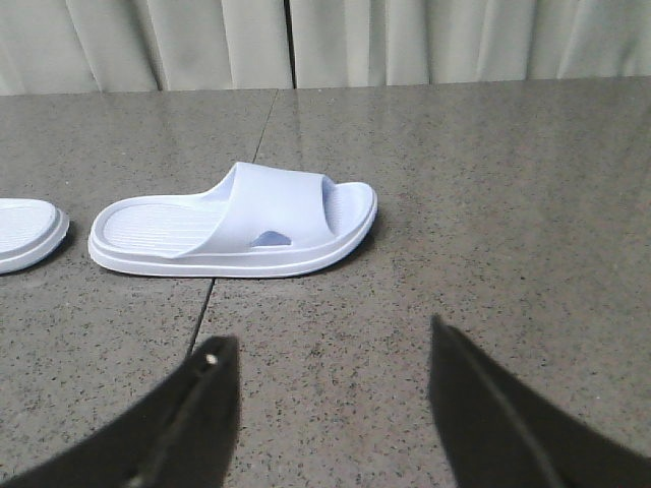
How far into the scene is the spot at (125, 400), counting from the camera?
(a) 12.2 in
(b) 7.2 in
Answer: a
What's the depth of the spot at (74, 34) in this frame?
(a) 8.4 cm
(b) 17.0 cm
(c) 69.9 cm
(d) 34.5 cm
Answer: c
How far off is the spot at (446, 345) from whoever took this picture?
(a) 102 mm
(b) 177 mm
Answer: a
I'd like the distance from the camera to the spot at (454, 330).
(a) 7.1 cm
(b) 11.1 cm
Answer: b
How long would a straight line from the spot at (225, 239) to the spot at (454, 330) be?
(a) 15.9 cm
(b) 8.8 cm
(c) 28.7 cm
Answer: c
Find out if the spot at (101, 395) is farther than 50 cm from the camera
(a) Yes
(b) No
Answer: b
